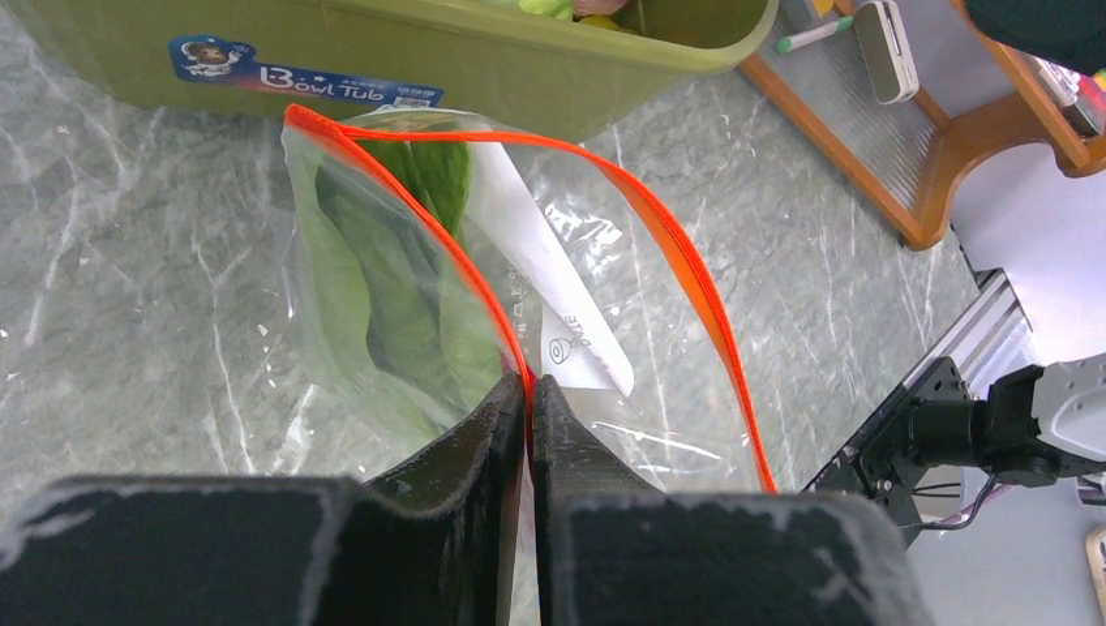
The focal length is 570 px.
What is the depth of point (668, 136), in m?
0.48
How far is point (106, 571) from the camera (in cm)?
3.1
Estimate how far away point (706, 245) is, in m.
0.48
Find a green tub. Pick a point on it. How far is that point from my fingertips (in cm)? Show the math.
Where the fingertips would meet: at (528, 382), depth ≈ 14.9 cm
Green tub: at (554, 74), depth ≈ 27.8 cm
Forward = object depth − fingertip depth = 27.8 − 14.9 = 12.9 cm
Right of the fingertips ≈ 0.8 cm
Down from the fingertips ≈ -13.7 cm
Distance = √(forward² + right² + down²) = √(12.9² + 0.8² + (-13.7)²) = 18.8 cm
